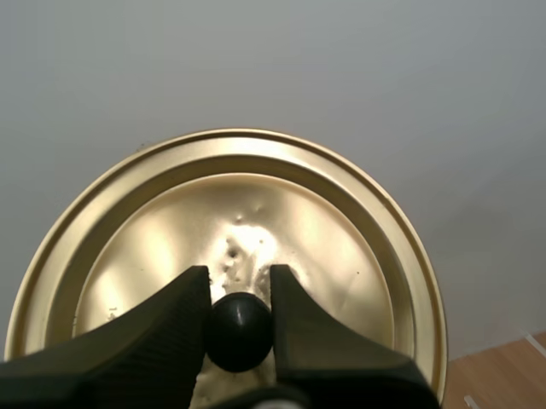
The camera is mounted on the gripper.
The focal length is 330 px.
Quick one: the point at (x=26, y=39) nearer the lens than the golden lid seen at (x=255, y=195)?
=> No
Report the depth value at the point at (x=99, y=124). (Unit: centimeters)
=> Roughly 26.1 centimeters
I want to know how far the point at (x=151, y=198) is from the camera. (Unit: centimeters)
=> Roughly 16.6 centimeters
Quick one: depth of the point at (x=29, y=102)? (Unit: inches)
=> Roughly 9.5 inches
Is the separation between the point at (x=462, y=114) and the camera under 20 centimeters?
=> No
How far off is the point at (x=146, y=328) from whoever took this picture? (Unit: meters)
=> Roughly 0.076 meters
